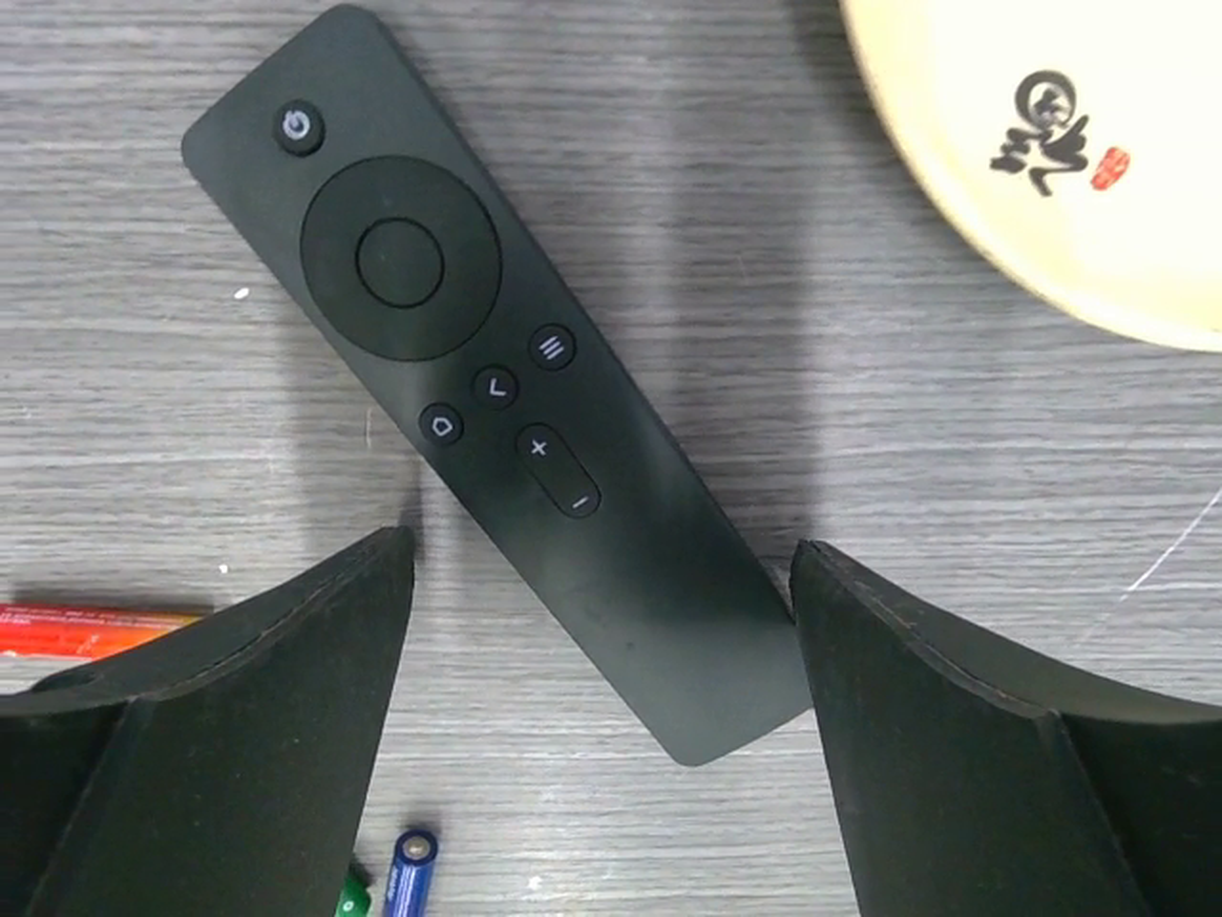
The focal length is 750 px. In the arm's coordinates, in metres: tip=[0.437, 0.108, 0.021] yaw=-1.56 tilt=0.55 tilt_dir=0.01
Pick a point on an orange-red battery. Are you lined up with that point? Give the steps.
Orange-red battery: pixel (58, 631)
Going straight down, the gripper lands at: (599, 548)
Offset right in the picture ≈ -0.109 m
Offset up in the picture ≈ -0.016 m
Picture right, in the arm's axes = (cos(yaw), sin(yaw)) = (cos(-1.56), sin(-1.56)) = (0.011, -1.000)
Picture up, in the arm's axes = (-sin(yaw), cos(yaw)) = (1.000, 0.011)
Move = offset right * picture right + offset up * picture up = -0.109 * (0.011, -1.000) + (-0.016) * (1.000, 0.011) = (-0.017, 0.109) m
Goal = tip + move = (0.437, 0.108) + (-0.017, 0.109) = (0.420, 0.217) m
Distance to move = sqrt((-0.017)^2 + 0.109^2) = 0.110 m
Lined up (within 0.02 m)? 0.110 >= 0.02, so no
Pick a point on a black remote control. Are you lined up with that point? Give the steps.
Black remote control: pixel (333, 157)
Going straight down, the gripper lands at: (599, 548)
Offset right in the picture ≈ -0.041 m
Offset up in the picture ≈ 0.072 m
Picture right, in the arm's axes = (cos(yaw), sin(yaw)) = (cos(-1.56), sin(-1.56)) = (0.011, -1.000)
Picture up, in the arm's axes = (-sin(yaw), cos(yaw)) = (1.000, 0.011)
Move = offset right * picture right + offset up * picture up = -0.041 * (0.011, -1.000) + 0.072 * (1.000, 0.011) = (0.072, 0.042) m
Goal = tip + move = (0.437, 0.108) + (0.072, 0.042) = (0.509, 0.150) m
Distance to move = sqrt(0.072^2 + 0.042^2) = 0.083 m
Lined up (within 0.02 m)? 0.083 >= 0.02, so no
